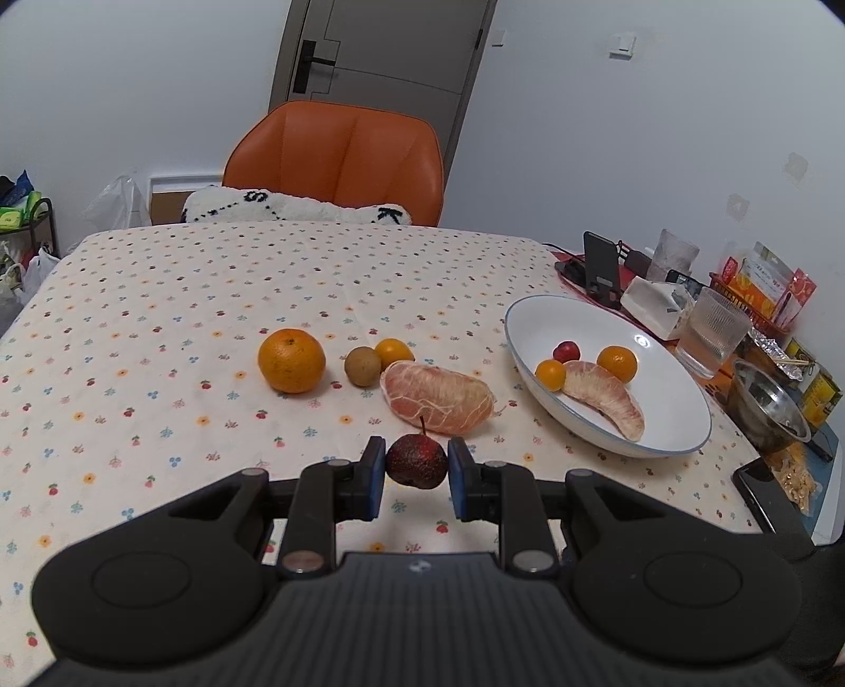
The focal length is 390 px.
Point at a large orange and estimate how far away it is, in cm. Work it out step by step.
Location: (291, 359)
Opposite edges: (291, 328), (291, 393)
Apparent span = 393 − 328 = 65 px
True span ≈ 4.0 cm
Depth = focal length × true span / apparent span = 390 × 4.0 / 65 = 24.0 cm
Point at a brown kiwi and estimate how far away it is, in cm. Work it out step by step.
Location: (362, 365)
Opposite edges: (362, 346), (362, 387)
Apparent span = 387 − 346 = 41 px
True span ≈ 2.7 cm
Depth = focal length × true span / apparent span = 390 × 2.7 / 41 = 25.7 cm
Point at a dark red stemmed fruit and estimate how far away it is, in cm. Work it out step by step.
Location: (415, 461)
Opposite edges: (398, 439), (440, 484)
Apparent span = √((440 − 398)² + (484 − 439)²) = 62 px
True span ≈ 2.4 cm
Depth = focal length × true span / apparent span = 390 × 2.4 / 62 = 15.1 cm
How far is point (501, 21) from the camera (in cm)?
127.4
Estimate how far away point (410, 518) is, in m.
0.194
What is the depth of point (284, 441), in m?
0.214
